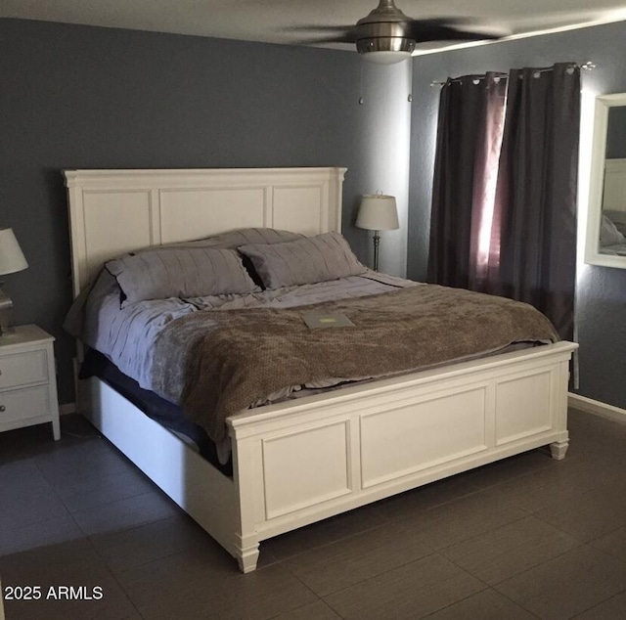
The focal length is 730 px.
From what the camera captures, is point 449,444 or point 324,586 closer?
point 324,586

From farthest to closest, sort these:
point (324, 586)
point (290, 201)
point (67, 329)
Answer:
1. point (290, 201)
2. point (67, 329)
3. point (324, 586)

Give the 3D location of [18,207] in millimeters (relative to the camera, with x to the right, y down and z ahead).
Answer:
(-1549, -537, 3848)

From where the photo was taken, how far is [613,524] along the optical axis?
9.53 feet

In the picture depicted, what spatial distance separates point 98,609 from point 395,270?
348 cm

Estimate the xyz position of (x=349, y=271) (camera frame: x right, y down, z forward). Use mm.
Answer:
(218, -229, 4348)

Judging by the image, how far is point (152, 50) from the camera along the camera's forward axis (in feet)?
13.5

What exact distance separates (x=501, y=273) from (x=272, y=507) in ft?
7.68

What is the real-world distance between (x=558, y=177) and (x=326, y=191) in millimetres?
1503

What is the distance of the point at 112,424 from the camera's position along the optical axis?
364 cm

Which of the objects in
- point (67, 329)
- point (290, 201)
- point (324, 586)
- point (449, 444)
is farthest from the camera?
point (290, 201)

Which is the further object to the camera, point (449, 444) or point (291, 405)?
point (449, 444)

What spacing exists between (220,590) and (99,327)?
1.64 metres

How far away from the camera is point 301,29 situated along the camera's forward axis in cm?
405

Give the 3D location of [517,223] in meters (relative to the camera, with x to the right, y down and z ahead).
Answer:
(1.19, -0.50, 4.24)

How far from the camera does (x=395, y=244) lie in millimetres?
5305

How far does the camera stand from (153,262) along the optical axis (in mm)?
3771

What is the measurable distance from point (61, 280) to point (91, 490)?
1.31 metres

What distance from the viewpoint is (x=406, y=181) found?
525 cm

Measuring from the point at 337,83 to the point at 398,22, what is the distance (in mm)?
1938

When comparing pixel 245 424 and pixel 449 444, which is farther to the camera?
pixel 449 444

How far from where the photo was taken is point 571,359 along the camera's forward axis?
13.6ft

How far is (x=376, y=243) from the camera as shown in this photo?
497cm
